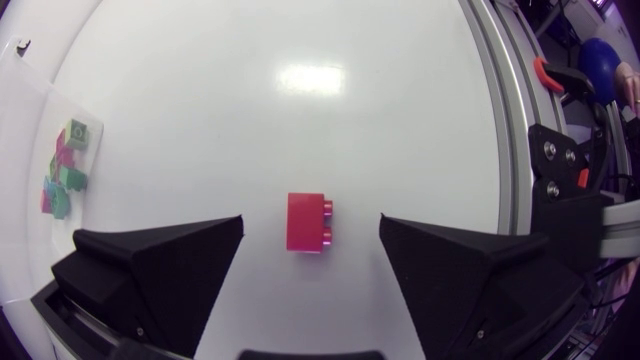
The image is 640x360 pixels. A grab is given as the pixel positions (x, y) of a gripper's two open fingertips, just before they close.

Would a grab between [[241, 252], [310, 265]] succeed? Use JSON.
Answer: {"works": false, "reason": "slips"}

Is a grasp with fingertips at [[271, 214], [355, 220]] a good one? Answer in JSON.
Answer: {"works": true}

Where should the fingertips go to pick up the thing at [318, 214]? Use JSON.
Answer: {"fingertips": [[276, 220], [349, 221]]}

